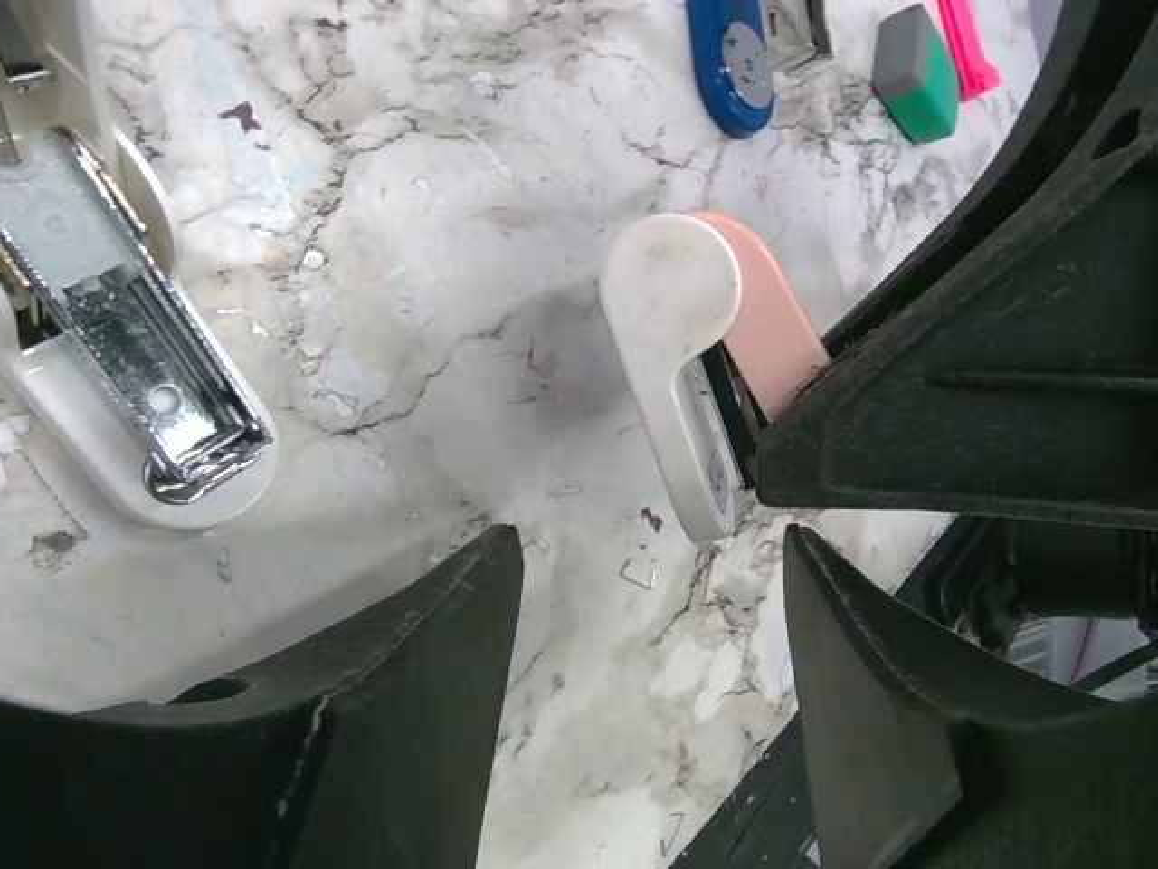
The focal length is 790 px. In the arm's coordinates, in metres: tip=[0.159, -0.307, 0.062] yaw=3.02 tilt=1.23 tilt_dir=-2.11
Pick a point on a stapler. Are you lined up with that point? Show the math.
Stapler: pixel (44, 221)
Spot straight below the gripper: (484, 548)
Offset right in the image: about -0.091 m
Offset up in the image: about 0.043 m
Image right, in the arm's axes = (cos(yaw), sin(yaw)) = (cos(3.02), sin(3.02)) = (-0.993, 0.121)
Image up, in the arm's axes = (-sin(yaw), cos(yaw)) = (-0.121, -0.993)
Move = offset right * image right + offset up * image up = -0.091 * (-0.993, 0.121) + 0.043 * (-0.121, -0.993) = (0.085, -0.054) m
Goal = tip + move = (0.159, -0.307) + (0.085, -0.054) = (0.244, -0.361) m
Distance to move = sqrt(0.085^2 + (-0.054)^2) = 0.101 m
Lined up (within 0.02 m)? 0.101 >= 0.02, so no
